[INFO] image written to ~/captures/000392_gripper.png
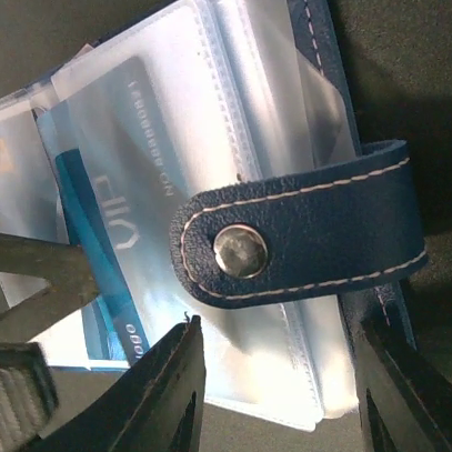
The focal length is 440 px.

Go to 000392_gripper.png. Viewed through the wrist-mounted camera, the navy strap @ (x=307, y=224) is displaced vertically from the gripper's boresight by 36mm up.
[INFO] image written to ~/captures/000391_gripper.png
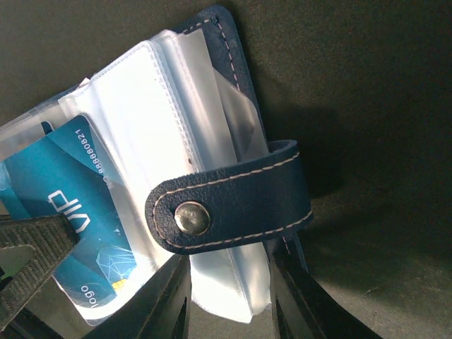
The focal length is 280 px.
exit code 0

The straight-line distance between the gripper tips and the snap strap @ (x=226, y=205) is 36mm.
